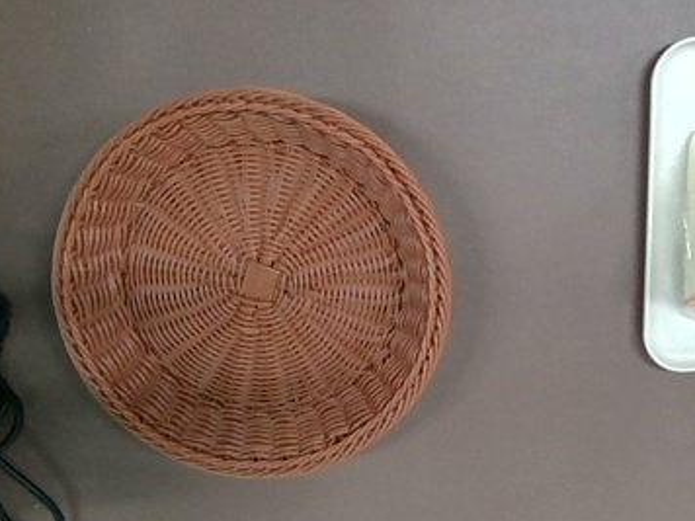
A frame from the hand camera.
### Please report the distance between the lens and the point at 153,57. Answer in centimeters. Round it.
60

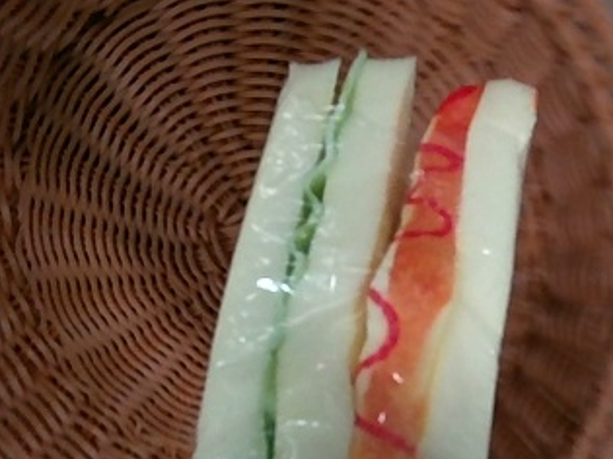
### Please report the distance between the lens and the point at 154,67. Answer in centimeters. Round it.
31

